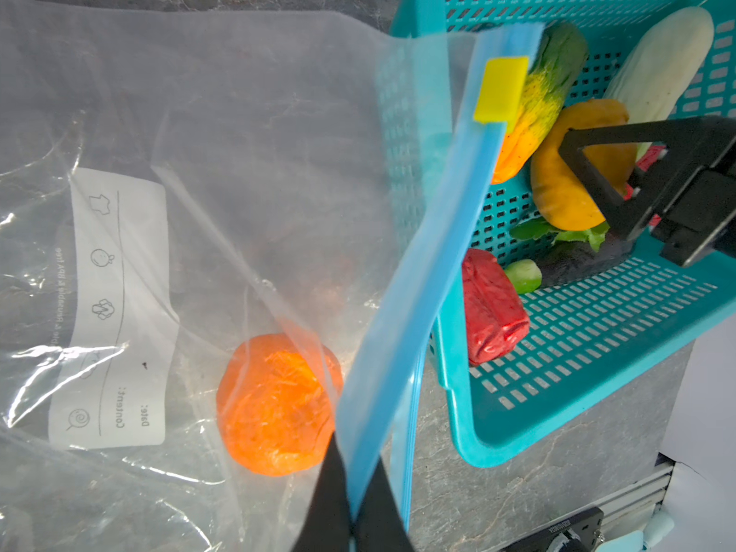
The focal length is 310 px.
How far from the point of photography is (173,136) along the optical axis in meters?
0.17

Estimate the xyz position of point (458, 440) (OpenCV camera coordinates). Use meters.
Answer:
(0.047, 0.081, 0.169)

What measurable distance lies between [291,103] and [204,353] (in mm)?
161

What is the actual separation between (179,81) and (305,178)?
0.09 meters

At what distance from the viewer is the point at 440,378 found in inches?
6.12

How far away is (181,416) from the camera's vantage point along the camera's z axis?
7.93 inches

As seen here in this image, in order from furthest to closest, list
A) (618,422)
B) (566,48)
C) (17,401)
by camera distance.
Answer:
(618,422) > (566,48) > (17,401)

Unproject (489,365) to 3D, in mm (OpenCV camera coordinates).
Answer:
(87, 60, 233)

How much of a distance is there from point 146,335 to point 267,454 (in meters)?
0.10

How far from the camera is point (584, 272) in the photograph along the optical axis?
29.8cm

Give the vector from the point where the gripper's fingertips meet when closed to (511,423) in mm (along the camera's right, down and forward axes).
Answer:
(93, 34, 101)

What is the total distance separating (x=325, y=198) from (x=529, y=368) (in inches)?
7.15

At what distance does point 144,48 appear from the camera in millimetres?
152

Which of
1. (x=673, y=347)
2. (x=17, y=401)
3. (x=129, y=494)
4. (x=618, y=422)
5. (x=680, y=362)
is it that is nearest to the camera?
(x=17, y=401)

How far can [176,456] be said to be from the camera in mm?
206

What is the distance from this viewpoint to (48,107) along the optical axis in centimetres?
14.1

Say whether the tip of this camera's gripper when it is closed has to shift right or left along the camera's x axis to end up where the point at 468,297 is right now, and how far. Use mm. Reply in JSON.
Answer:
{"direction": "right", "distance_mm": 72}

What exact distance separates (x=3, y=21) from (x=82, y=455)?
21.9 centimetres

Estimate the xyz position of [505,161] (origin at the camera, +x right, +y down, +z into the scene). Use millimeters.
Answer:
(97, -76, 229)

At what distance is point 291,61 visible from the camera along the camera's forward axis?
0.608 ft

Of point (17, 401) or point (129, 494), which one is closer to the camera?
point (17, 401)

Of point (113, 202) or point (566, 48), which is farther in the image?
point (566, 48)

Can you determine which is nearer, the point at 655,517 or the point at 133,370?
the point at 133,370

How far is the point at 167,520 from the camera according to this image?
213 mm

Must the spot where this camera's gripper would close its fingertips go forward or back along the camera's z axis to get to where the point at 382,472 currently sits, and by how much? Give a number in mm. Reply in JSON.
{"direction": "back", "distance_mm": 18}

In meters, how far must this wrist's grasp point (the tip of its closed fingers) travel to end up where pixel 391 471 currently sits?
0.03
